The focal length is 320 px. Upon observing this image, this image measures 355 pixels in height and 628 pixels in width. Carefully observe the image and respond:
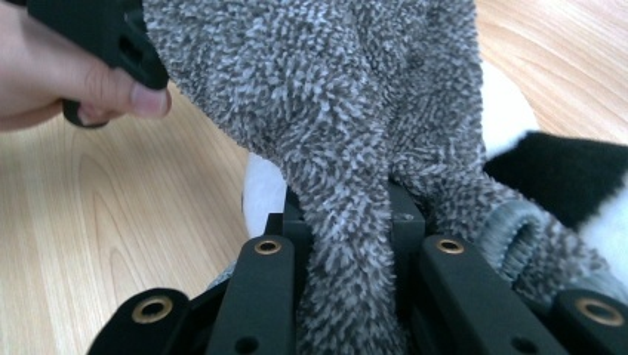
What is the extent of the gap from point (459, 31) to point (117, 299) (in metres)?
0.226

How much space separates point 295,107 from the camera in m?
0.079

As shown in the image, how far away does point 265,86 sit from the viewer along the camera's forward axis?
0.260ft

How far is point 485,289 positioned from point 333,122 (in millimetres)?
47

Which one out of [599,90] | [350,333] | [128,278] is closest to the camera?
[350,333]

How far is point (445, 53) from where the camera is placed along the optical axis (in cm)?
9.8

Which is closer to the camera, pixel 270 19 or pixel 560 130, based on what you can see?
pixel 270 19

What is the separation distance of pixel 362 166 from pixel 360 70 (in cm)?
2.5

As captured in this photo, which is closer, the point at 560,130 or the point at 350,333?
the point at 350,333

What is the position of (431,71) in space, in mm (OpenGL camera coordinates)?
(37, 33, -99)

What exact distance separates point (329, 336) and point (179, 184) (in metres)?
0.190

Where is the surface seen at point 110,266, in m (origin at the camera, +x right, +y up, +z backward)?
(-0.130, -0.057, -0.205)

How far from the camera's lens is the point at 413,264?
0.248 ft

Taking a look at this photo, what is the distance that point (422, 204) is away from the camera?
9.3 centimetres

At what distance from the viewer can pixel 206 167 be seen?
0.233 meters

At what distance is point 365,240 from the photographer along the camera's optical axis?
0.072 m

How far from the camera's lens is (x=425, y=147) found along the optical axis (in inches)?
3.76

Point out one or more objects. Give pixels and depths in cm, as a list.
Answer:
- grey sock [326, 111]: 7.8 cm
